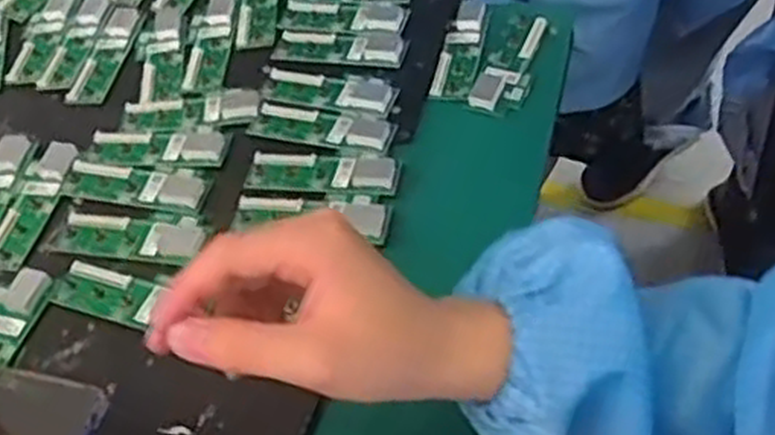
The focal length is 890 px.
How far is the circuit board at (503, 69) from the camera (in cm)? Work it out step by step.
Opposite edges: (522, 13), (487, 112)
Real size ≈ 7.6 cm
Size in pixels = √((522 - 487)² + (112 - 13)²) = 105 px
Distance from the camera = focal length · real size / size in pixels = 890 · 7.6 / 105 = 64.4 cm
